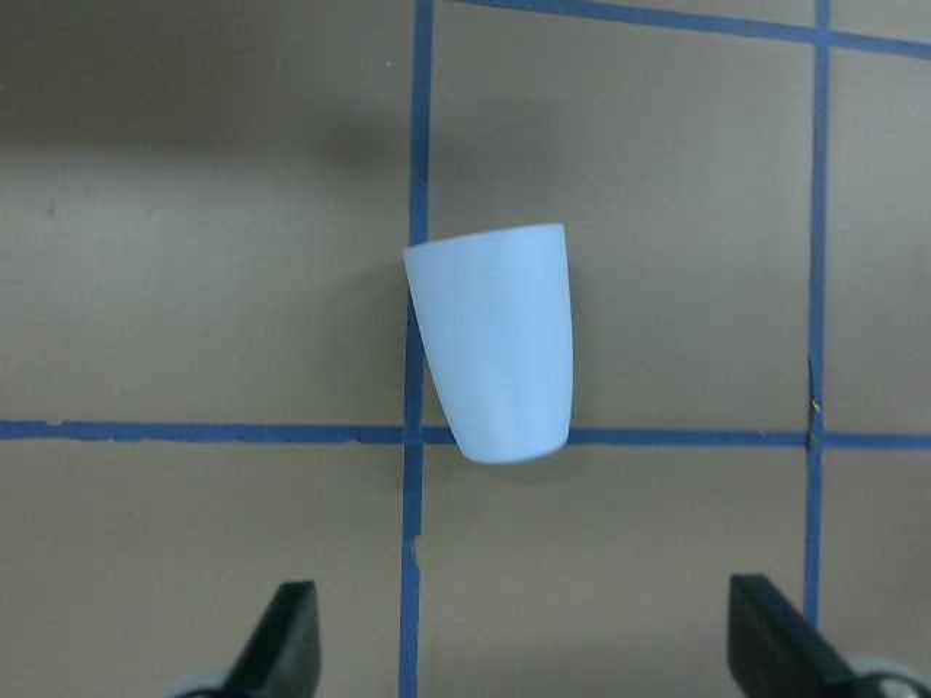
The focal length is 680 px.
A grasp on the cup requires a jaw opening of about 69 millimeters.
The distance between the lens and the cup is 289 millimeters.
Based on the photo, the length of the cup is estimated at 104 millimeters.
